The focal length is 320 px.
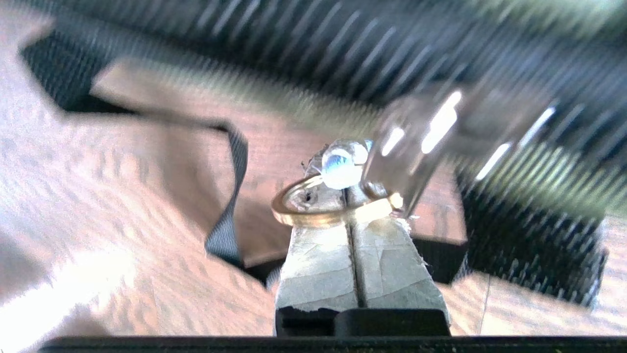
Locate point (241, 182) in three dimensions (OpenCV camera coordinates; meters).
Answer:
(-0.057, 0.003, 0.247)

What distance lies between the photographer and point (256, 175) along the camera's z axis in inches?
9.40

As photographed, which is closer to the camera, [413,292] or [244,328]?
[413,292]

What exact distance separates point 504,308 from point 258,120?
0.650 ft

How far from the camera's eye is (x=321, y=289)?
73 millimetres

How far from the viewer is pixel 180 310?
0.322 metres

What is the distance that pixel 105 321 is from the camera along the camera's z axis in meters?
0.395

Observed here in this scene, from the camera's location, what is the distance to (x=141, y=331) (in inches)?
14.41

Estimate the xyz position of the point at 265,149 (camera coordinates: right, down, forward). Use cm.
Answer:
(-3.6, -2.1, 23.0)

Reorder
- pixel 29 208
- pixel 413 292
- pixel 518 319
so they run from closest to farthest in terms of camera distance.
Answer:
pixel 413 292
pixel 518 319
pixel 29 208

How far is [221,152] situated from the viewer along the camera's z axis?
0.814 ft

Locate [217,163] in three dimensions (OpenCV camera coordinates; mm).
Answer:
(-78, -12, 252)

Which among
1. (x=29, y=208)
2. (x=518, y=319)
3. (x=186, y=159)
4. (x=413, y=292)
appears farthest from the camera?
(x=29, y=208)

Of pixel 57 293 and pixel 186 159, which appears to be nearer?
pixel 186 159

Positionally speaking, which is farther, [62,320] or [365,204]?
[62,320]

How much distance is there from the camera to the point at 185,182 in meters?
0.273

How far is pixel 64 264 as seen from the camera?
40.5 cm

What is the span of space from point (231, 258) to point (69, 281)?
0.964 feet

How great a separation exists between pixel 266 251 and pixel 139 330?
0.764ft

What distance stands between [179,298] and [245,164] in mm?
173

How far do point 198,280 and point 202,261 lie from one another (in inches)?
0.97

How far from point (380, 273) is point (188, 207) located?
0.785 ft

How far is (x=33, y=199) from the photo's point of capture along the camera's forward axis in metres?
0.397
